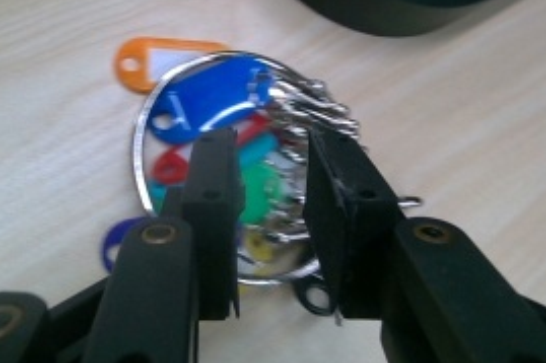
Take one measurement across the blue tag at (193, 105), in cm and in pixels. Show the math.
True size ≈ 4.8 cm
Endpoints: (148, 125), (269, 74)
Size in pixels = √((269 - 148)² + (125 - 74)²) = 131 px
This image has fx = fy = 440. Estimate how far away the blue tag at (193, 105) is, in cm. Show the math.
Distance from the camera = focal length × true size / size in pixels = 440 × 4.8 / 131 = 16.1 cm
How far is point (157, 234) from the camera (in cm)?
7.2
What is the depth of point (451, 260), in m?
0.065
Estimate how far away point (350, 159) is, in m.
0.090
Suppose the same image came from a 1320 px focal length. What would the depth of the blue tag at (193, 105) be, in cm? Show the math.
Distance from the camera = focal length × true size / size in pixels = 1320 × 4.8 / 131 = 48.4 cm
